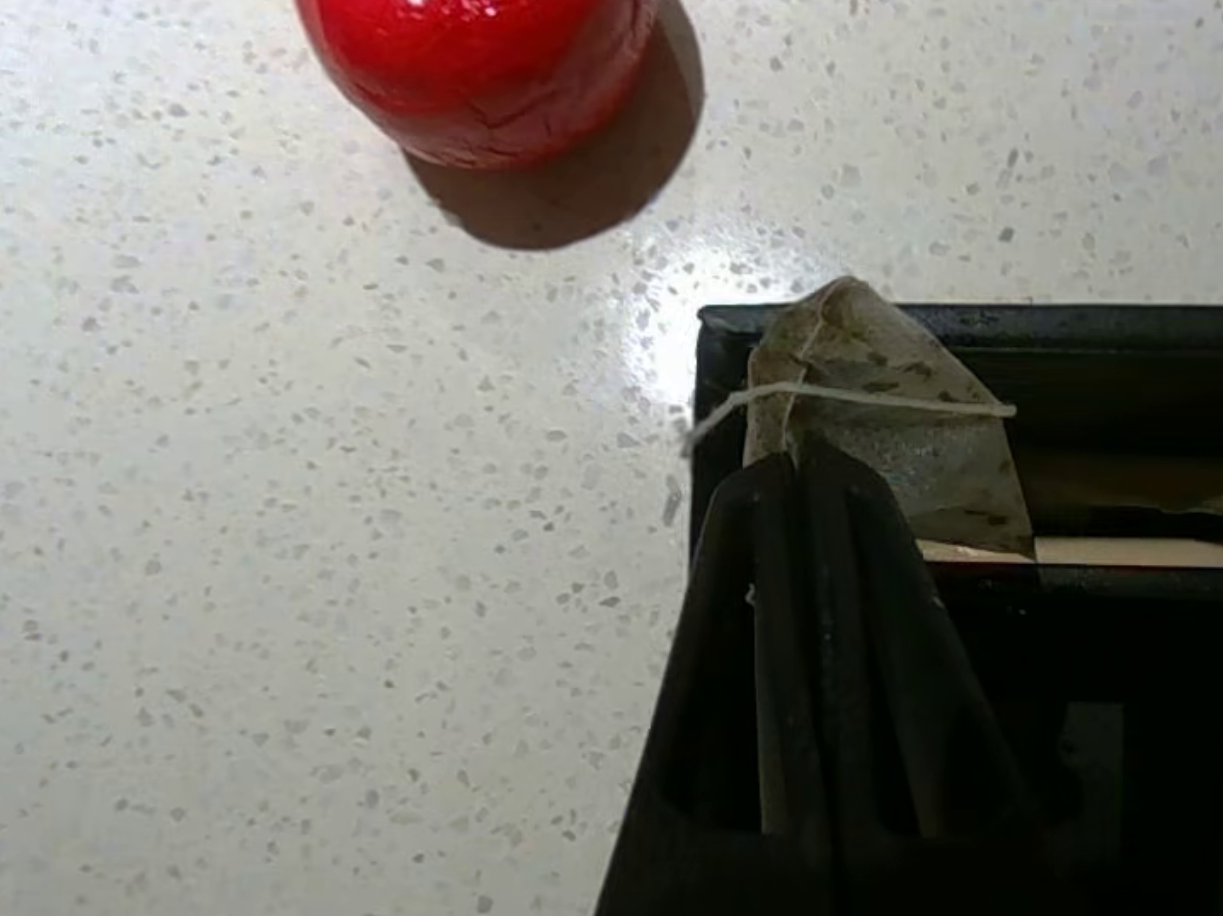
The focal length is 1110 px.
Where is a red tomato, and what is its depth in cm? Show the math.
Position in the image: (481, 41)
Edges: (310, 39), (648, 39)
Size in pixels = 648 - 310 = 338 px
True size ≈ 6.7 cm
Depth = focal length · true size / size in pixels = 1110 · 6.7 / 338 = 22.0 cm
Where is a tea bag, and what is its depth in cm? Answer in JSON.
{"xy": [861, 385], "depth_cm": 14.7}
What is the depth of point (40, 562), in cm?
27.5
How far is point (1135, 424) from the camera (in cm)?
18.5
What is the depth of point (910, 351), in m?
0.15
